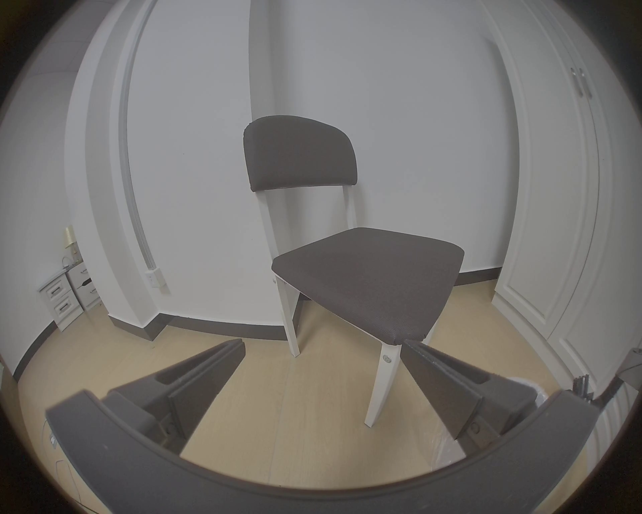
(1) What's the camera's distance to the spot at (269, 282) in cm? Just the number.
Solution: 59.4
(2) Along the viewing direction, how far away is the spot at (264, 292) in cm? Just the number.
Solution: 61.4
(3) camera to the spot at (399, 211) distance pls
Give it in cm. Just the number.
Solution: 74.9
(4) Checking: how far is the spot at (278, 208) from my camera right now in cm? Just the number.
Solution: 64.1
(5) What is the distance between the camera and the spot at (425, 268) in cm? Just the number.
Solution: 30.5
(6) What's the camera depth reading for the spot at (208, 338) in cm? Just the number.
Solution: 70.7
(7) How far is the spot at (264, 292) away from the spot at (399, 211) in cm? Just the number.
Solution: 68.2
